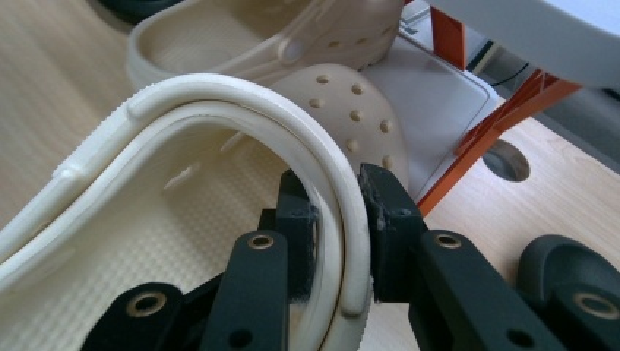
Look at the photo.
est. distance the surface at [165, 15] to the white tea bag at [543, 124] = Not in this picture
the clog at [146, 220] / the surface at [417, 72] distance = 29 cm
